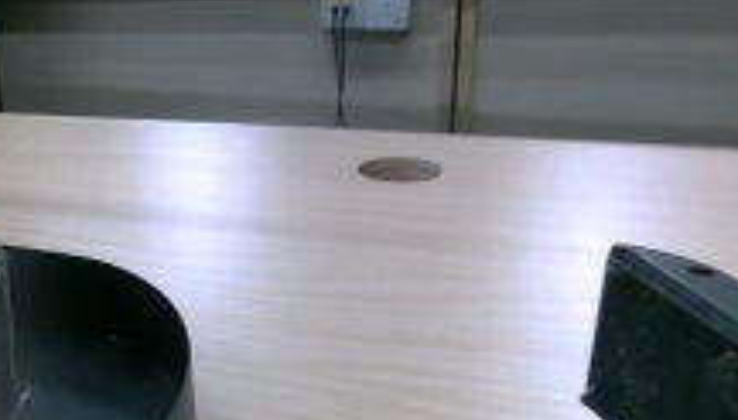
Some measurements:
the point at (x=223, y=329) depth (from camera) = 10.6 inches
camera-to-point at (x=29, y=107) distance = 68.6 inches
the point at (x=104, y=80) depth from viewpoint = 65.8 inches
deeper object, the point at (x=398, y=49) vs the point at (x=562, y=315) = The point at (x=398, y=49)
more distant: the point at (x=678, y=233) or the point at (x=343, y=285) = The point at (x=678, y=233)
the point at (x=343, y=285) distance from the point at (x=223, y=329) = 2.3 inches
